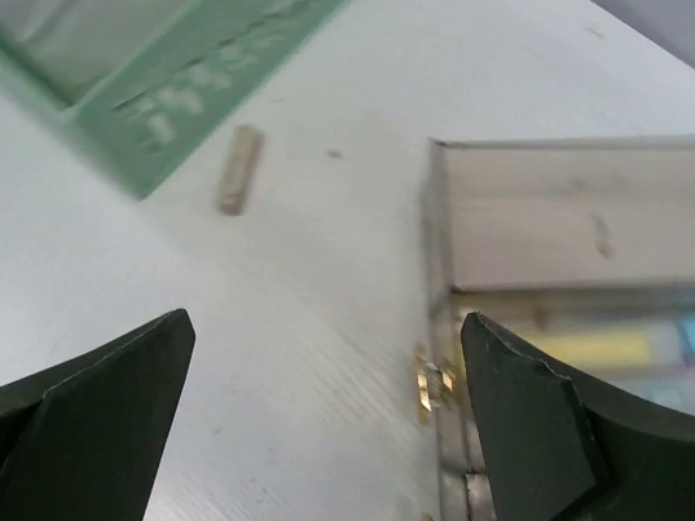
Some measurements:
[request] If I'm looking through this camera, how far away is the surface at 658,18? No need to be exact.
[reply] 35 cm
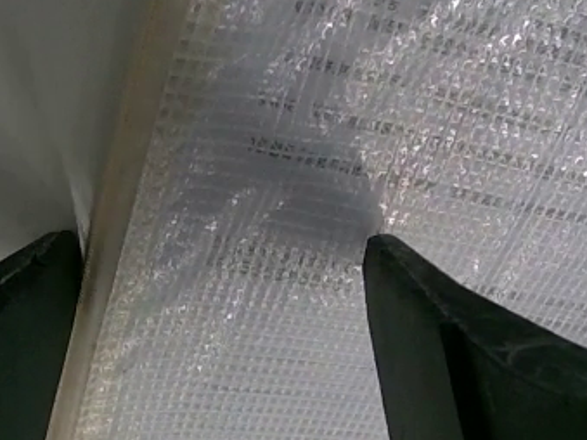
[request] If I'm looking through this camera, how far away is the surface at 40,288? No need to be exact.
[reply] 12 cm
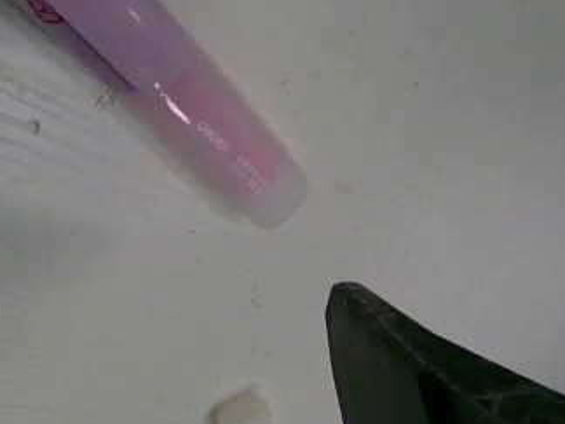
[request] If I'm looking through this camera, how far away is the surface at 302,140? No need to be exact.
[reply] 23 cm
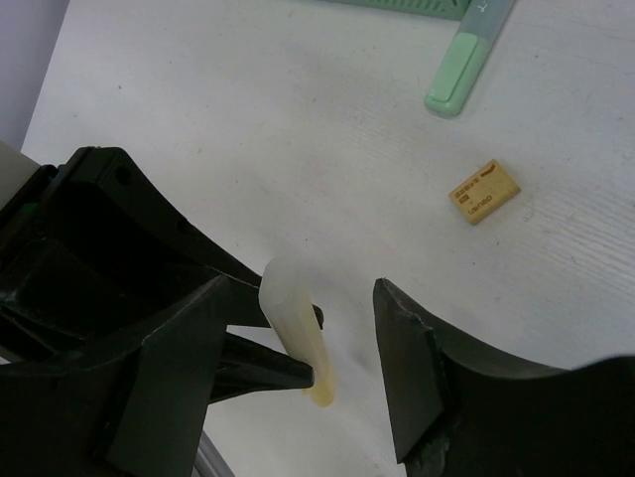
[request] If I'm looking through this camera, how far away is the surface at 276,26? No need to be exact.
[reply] 34 cm
